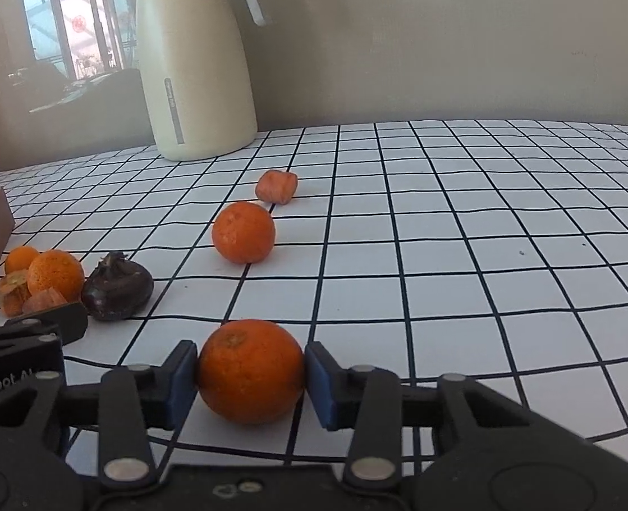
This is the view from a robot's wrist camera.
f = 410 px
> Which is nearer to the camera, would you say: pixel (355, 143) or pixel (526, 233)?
pixel (526, 233)
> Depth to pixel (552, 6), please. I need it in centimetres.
44.2 centimeters
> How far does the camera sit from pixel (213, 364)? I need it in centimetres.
12.2 centimeters
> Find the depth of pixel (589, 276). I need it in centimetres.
21.1 centimeters
